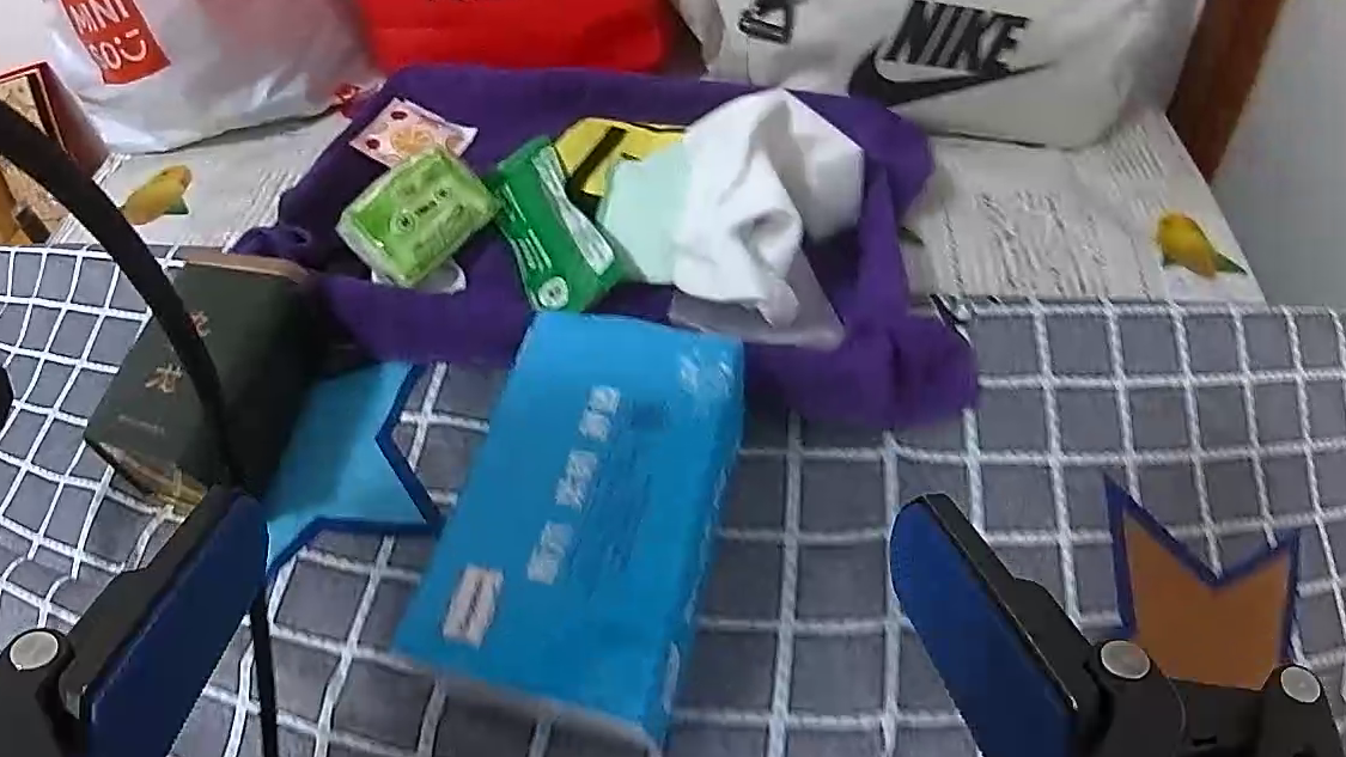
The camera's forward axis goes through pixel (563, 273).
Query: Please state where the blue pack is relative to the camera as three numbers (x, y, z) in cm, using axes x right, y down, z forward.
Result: (-0.7, 9.5, 22.6)
